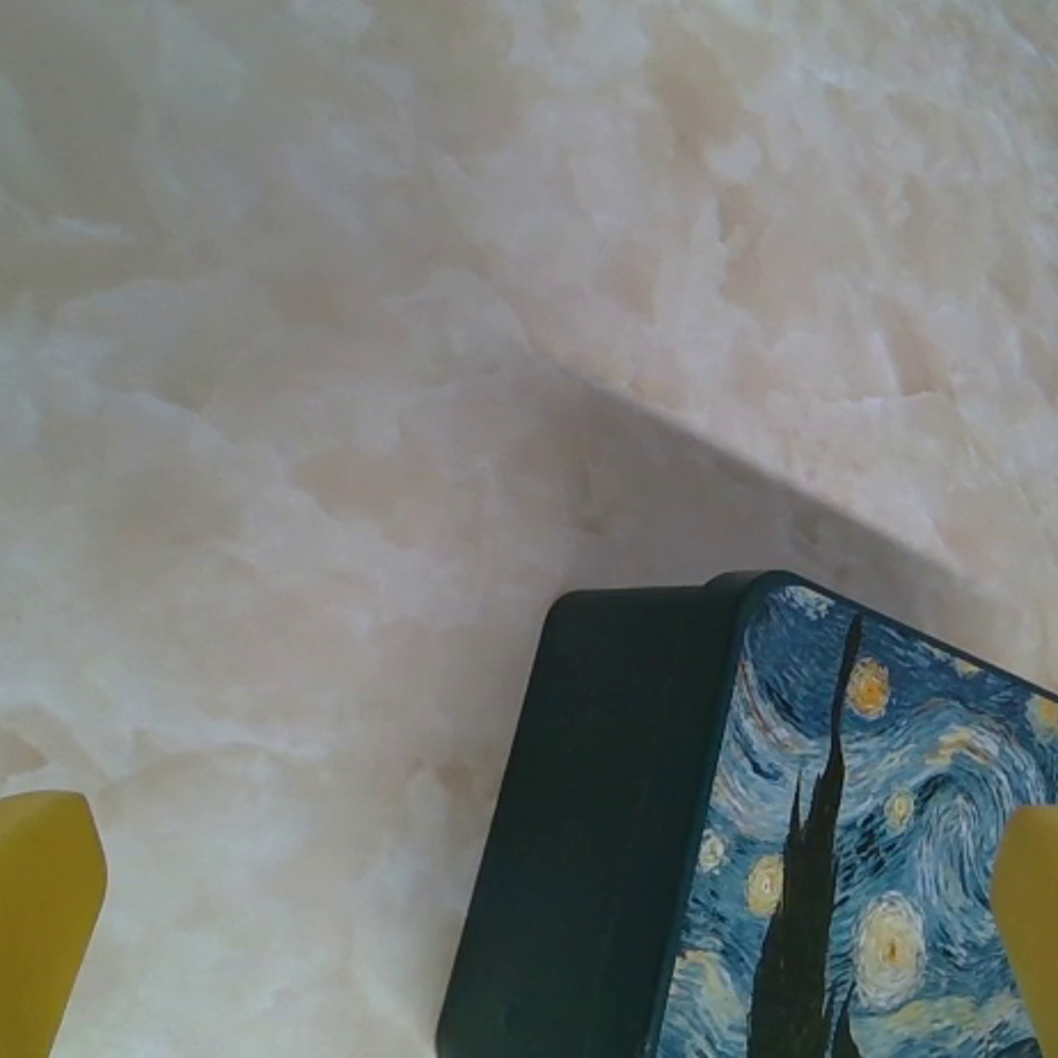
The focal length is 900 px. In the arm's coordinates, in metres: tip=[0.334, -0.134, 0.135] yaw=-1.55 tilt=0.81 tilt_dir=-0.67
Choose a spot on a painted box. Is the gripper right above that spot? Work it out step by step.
Painted box: pixel (763, 788)
Spot straight below the gripper: (232, 737)
Offset right in the image ≈ 0.080 m
Offset up in the image ≈ -0.007 m
Image right, in the arm's axes = (cos(yaw), sin(yaw)) = (cos(-1.55), sin(-1.55)) = (0.021, -1.000)
Image up, in the arm's axes = (-sin(yaw), cos(yaw)) = (1.000, 0.021)
Move = offset right * image right + offset up * image up = 0.080 * (0.021, -1.000) + (-0.007) * (1.000, 0.021) = (-0.005, -0.080) m
Target = tip + move = (0.334, -0.134) + (-0.005, -0.080) = (0.329, -0.214) m
Length of the move = sqrt((-0.005)^2 + (-0.080)^2) = 0.080 m
Lined up (within 0.02 m)? 0.080 >= 0.02, so no
